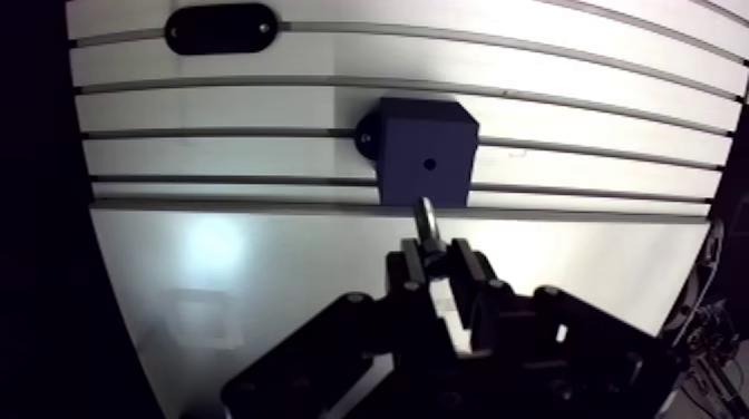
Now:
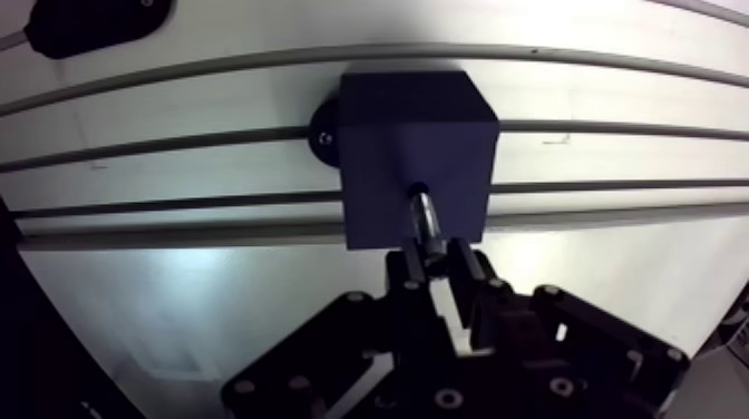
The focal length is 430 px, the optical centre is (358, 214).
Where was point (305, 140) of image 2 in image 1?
[351, 139]
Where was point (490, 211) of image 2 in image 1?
[469, 204]
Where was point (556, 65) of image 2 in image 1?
[519, 101]
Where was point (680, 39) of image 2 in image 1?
[608, 86]
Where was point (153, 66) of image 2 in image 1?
[253, 73]
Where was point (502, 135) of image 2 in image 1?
[479, 148]
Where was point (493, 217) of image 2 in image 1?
[470, 209]
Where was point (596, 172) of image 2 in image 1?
[548, 180]
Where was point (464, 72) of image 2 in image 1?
[458, 103]
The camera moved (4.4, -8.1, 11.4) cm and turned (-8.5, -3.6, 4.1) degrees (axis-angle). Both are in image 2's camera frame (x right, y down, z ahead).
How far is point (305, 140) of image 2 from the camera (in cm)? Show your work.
Match in image 1: (351, 139)
Lens distortion: small
With the camera's turn undone = (351, 139) rotated by (8.5, 3.6, -4.1) degrees = (370, 71)
Parallax in y = 71 - 140 = -69 px
Pixels from centre = 71 - 214 = -143 px
Depth = (focal length * move down - pixels from centre * move ahead) / parallax = (430 * (-8.1) - (-143) * 11.4) / (-69) = (-3483 - (-1630.2)) / (-69) = -1852.8 / (-69) = 26.9 cm
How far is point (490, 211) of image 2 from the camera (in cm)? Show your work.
Match in image 1: (469, 204)
Lens distortion: small
With the camera's turn undone = (469, 204) rotated by (8.5, 3.6, -4.1) degrees = (497, 129)
Parallax in y = 129 - 211 = -82 px
Pixels from centre = 129 - 214 = -85 px
Depth = (focal length * move down - pixels from centre * move ahead) / parallax = (430 * (-8.1) - (-85) * 11.4) / (-82) = (-3483 - (-969)) / (-82) = -2514 / (-82) = 30.7 cm
